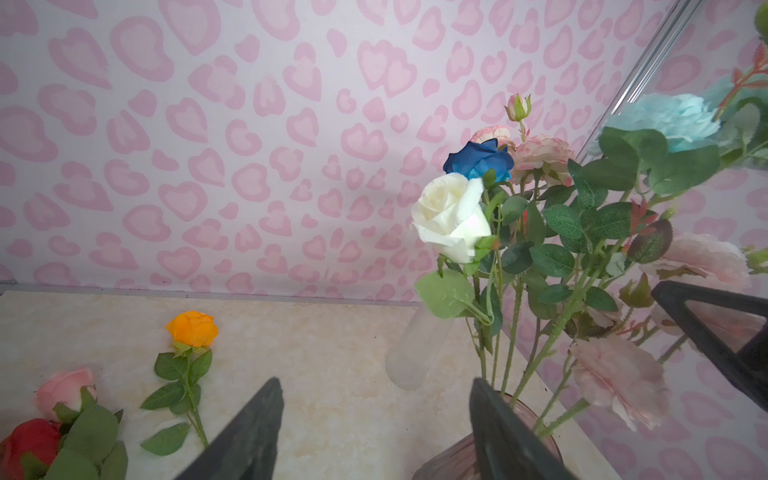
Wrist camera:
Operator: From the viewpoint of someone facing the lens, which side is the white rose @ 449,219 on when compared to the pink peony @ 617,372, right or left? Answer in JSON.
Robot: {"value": "right"}
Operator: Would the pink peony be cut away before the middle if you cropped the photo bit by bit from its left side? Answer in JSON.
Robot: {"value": "no"}
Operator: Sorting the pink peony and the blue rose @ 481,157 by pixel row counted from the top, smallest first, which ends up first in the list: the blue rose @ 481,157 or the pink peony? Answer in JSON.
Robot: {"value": "the blue rose"}
